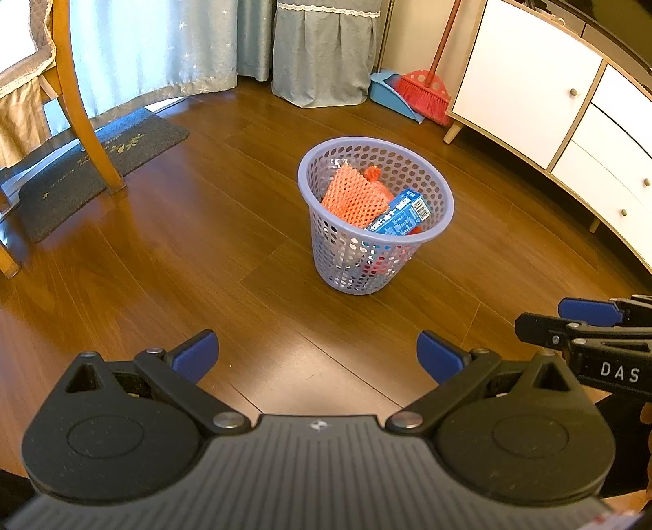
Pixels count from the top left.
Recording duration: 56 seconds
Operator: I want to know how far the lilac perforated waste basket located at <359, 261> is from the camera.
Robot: 41.0 cm
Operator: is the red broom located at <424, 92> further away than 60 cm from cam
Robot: yes
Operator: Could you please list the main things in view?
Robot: Basket, orange mesh, blue box, cabinet, broom, dustpan, chair, mat, curtains, gripper
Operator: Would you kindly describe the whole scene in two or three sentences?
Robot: The photo shows a room with a shiny brown wooden floor and a light purple basket in the middle, holding orange mesh and a blue box. A white cabinet with wooden trim stands on the right, while a wooden chair, a dark mat and pale curtains are on the left. Black gripper parts with blue tips fill the foreground.
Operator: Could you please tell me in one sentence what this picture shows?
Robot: A black gripper with blue-tipped fingers is in front of a perforated lilac basket holding a few items on a brown wooden floor.
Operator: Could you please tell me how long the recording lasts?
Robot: 56 seconds
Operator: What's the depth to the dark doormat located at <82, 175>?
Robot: 62.2 cm
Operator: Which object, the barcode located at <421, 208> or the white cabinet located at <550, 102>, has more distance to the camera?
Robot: the white cabinet
